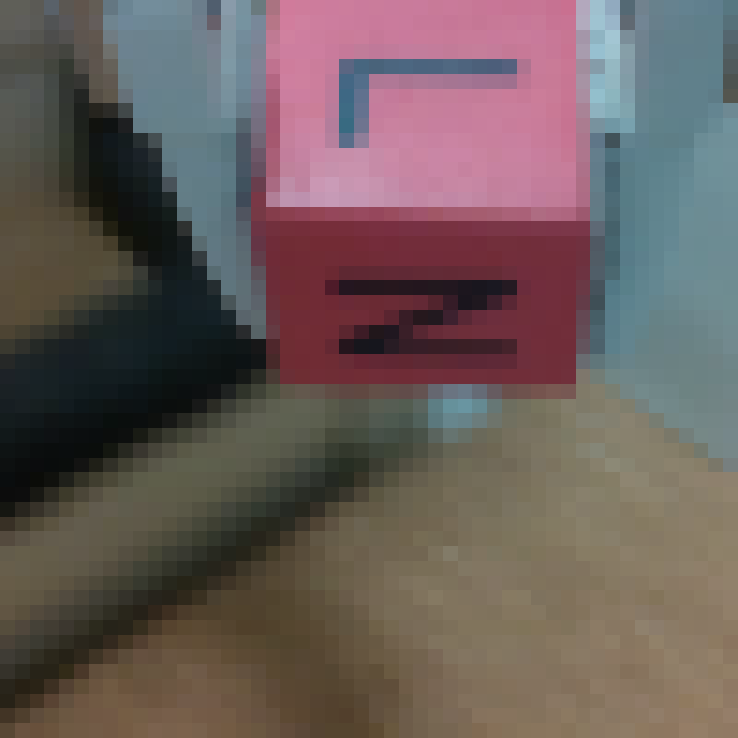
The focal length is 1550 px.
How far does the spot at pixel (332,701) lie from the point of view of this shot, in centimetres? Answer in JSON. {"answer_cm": 44.5}
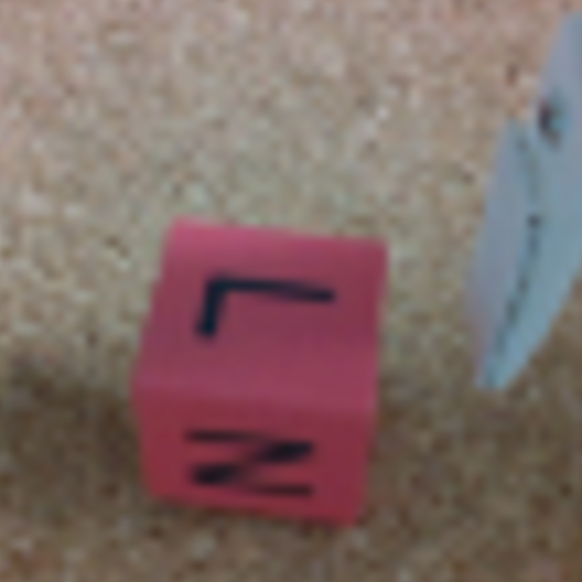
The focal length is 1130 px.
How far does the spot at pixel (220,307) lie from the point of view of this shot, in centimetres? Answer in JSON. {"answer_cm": 16.4}
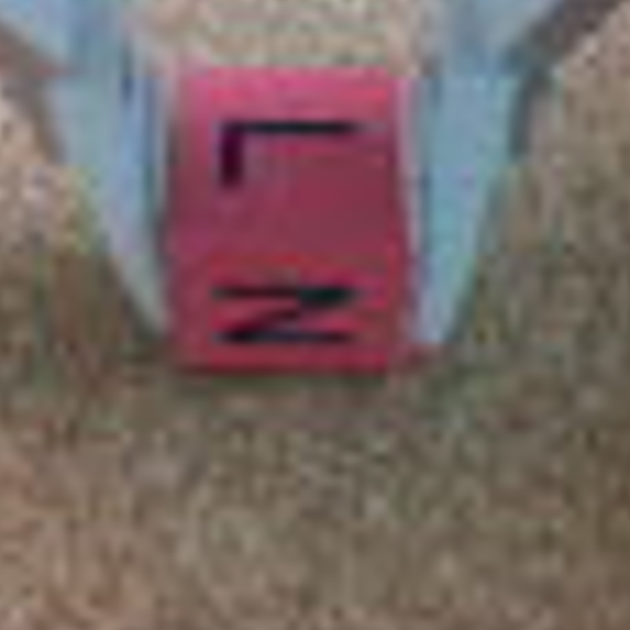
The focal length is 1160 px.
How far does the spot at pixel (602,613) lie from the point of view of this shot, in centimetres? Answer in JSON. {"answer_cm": 16.1}
